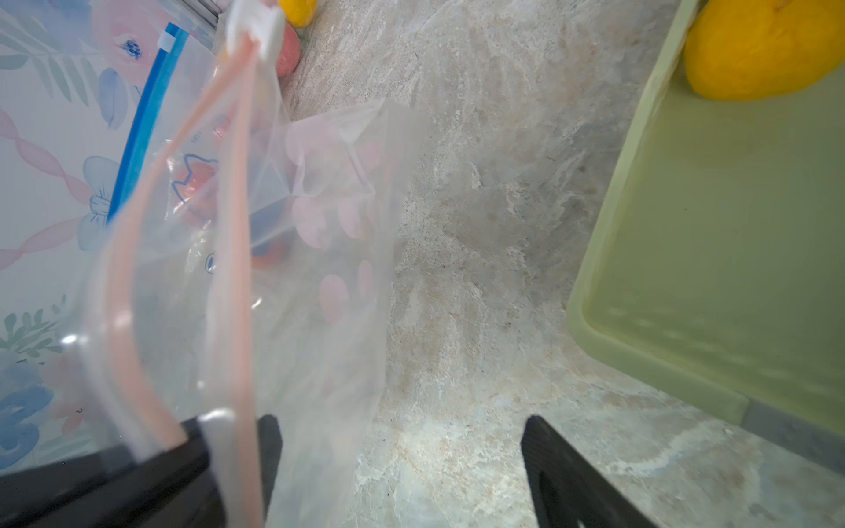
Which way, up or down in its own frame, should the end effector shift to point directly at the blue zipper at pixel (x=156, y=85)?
Up
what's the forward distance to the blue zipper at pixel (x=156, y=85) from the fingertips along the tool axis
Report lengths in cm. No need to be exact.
About 23 cm
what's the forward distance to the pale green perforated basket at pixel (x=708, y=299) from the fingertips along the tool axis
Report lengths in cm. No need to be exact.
About 9 cm
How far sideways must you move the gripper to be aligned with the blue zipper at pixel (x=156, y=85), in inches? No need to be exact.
9 in to the left
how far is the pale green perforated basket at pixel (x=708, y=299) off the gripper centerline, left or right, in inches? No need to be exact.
7 in to the right
